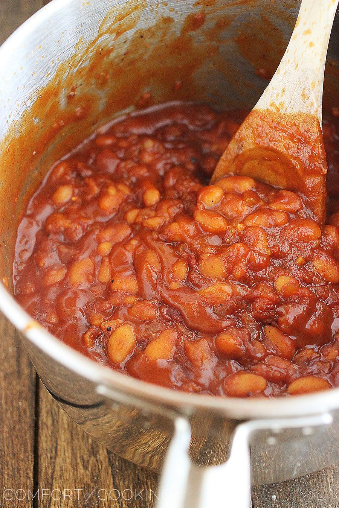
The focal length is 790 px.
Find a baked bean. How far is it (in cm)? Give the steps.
Pixel: (267, 219)
Edge pixels: (243, 220), (287, 218)
Span in the image = √((287 - 243)² + (220 - 218)²) = 44 px
Real span ≈ 1.4 cm
Depth = focal length × real span / span in the image = 790 × 1.4 / 44 = 25.1 cm
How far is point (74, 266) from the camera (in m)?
0.255
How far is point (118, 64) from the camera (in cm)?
27.7
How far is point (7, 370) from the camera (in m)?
0.267
